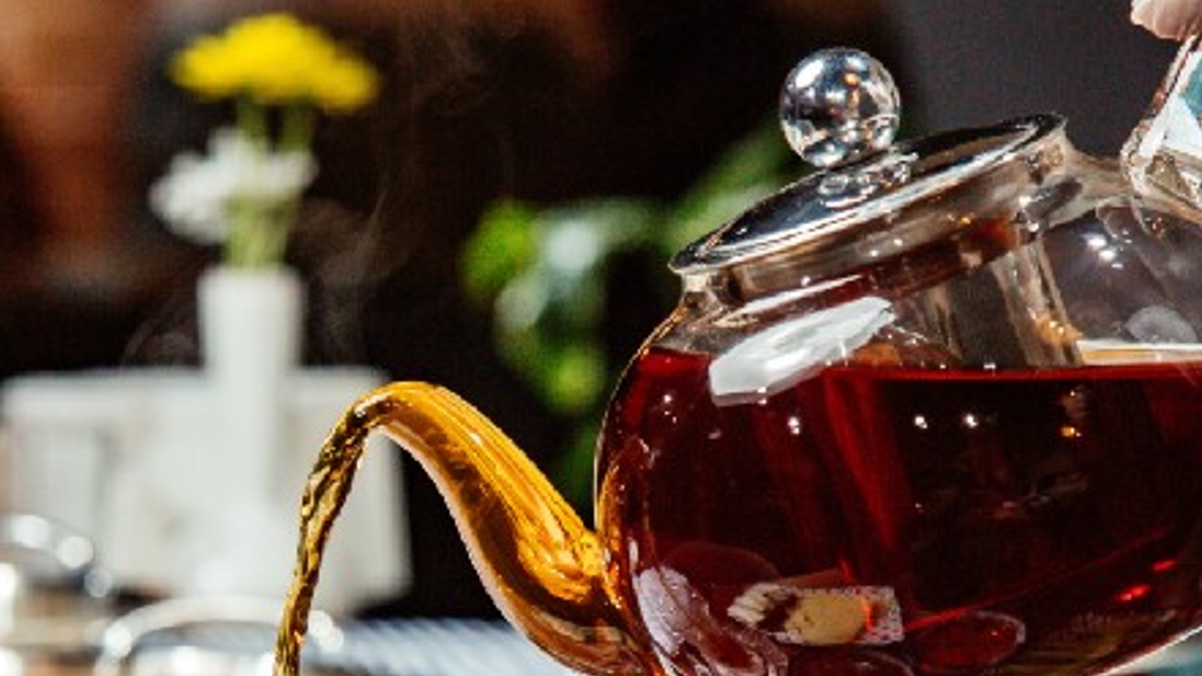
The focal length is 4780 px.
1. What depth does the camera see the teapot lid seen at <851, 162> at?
96.7cm
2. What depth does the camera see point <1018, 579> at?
95.1cm
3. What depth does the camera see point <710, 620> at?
97.1cm
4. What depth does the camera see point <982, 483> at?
94.2cm
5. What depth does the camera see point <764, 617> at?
96.1cm
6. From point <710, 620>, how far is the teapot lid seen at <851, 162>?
9.7cm
